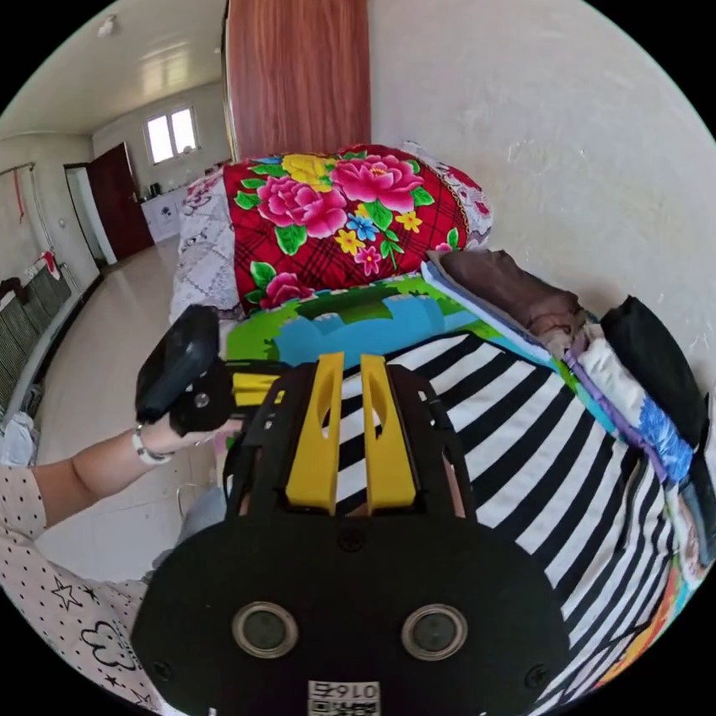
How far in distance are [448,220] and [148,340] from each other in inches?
99.52

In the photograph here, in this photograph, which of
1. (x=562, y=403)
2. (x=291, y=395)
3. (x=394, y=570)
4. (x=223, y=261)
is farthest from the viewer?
(x=223, y=261)

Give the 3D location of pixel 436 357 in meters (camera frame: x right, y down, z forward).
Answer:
(0.176, -0.003, 0.518)

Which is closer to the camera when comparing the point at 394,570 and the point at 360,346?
the point at 394,570

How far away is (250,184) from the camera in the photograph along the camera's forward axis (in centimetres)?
64.1

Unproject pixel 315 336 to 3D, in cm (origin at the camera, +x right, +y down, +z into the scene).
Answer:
(-10.1, -5.1, 56.2)

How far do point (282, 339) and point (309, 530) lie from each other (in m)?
0.545

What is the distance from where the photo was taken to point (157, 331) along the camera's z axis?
1805mm

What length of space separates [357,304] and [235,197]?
1.809 ft

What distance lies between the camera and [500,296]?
23.08 inches

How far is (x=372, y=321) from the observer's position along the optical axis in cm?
61.0

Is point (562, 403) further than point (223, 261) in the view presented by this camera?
No

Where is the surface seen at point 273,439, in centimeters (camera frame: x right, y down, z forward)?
(-2.8, 2.7, 7.3)

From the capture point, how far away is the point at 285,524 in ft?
0.155

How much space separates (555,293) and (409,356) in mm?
585

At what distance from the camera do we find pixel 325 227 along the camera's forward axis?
642 mm

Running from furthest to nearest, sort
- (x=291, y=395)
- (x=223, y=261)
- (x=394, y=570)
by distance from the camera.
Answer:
(x=223, y=261)
(x=291, y=395)
(x=394, y=570)

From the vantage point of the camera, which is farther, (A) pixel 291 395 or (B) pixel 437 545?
(A) pixel 291 395

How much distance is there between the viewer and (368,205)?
709 millimetres

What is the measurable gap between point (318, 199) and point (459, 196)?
550 mm

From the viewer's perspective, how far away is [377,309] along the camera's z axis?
0.645 m

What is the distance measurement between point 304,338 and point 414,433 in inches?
20.05

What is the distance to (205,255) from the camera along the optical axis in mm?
533
